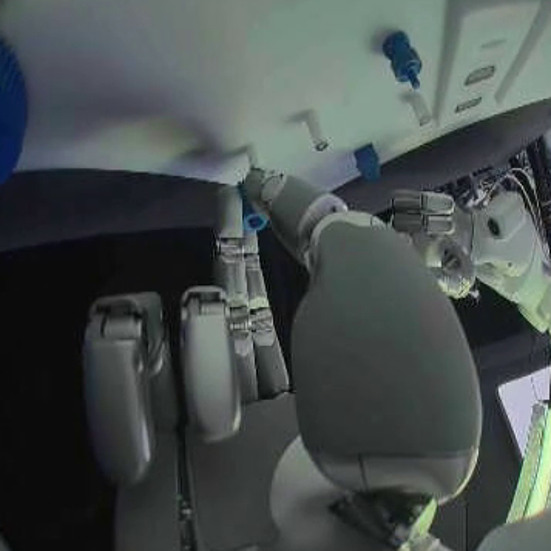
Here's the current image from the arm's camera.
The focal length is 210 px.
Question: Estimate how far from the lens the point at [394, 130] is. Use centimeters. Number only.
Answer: 14.4

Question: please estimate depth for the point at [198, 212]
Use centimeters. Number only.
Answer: 19.8

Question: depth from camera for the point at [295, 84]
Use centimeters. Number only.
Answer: 8.3

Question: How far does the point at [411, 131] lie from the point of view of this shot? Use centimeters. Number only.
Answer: 15.0

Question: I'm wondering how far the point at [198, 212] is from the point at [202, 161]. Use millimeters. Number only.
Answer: 87

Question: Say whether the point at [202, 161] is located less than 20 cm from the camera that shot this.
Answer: Yes.

